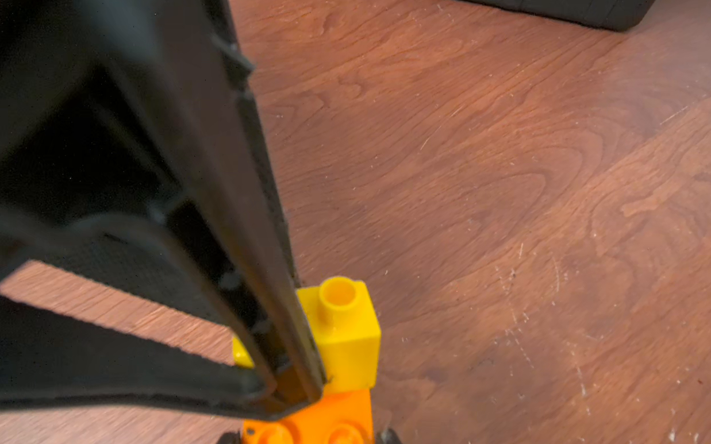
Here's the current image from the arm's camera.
which is nearer, the spot at pixel x=537, y=398 or the spot at pixel x=569, y=2
Answer:
The spot at pixel x=537, y=398.
In terms of distance to the camera, which is greater: the spot at pixel x=690, y=438 or the spot at pixel x=413, y=145?
Answer:
The spot at pixel x=413, y=145.
Depth estimate for the spot at pixel x=661, y=333, please.
Answer:
188 mm.
